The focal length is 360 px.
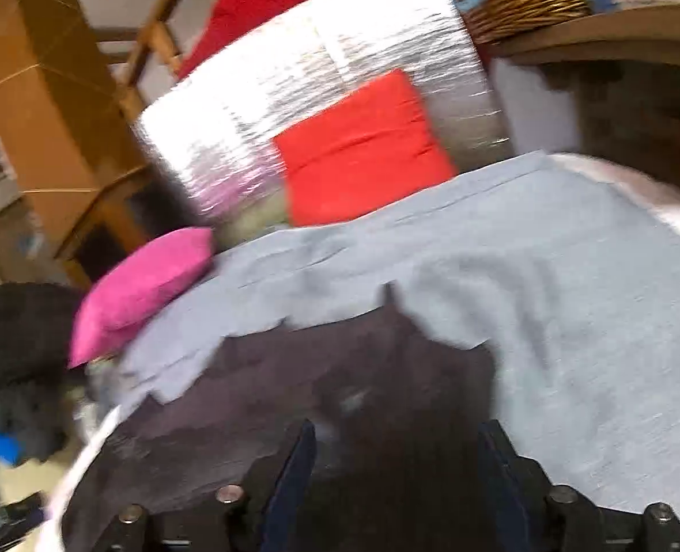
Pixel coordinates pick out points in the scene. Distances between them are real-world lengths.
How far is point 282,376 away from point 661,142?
0.881 meters

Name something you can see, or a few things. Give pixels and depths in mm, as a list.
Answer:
- cover (644, 340): 185 mm

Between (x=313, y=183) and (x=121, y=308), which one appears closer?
(x=121, y=308)

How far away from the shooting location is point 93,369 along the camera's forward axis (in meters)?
0.757

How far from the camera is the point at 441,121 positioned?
885 mm

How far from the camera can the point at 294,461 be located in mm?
89

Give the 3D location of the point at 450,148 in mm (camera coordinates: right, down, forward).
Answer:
(295, -369, 923)

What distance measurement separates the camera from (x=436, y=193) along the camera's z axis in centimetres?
61.5

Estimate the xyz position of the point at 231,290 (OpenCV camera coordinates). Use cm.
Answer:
(-21.3, 2.4, 67.4)

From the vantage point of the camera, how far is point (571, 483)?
148 millimetres

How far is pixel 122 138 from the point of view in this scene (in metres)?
1.031

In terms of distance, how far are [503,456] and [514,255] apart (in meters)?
0.303

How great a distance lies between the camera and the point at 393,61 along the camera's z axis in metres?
0.823

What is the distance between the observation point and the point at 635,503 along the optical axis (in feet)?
0.367

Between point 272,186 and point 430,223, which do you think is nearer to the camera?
point 430,223

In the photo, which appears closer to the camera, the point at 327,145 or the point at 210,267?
the point at 210,267

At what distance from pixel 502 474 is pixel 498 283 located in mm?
266

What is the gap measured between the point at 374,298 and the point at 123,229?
0.937 meters
